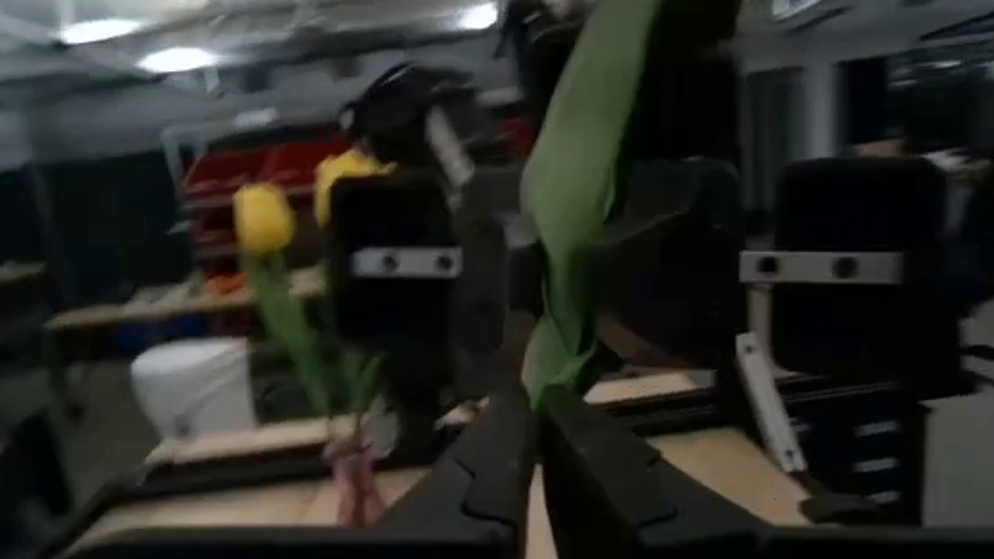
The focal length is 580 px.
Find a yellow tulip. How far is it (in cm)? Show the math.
Location: (265, 220)
Edges: (234, 219), (293, 219)
Size in the image = 293 - 234 = 59 px
True size: about 3.9 cm
Distance from the camera = focal length * true size / size in the image = 580 * 3.9 / 59 = 38.3 cm
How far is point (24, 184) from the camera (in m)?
3.863
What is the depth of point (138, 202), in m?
3.863
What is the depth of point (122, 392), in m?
3.669
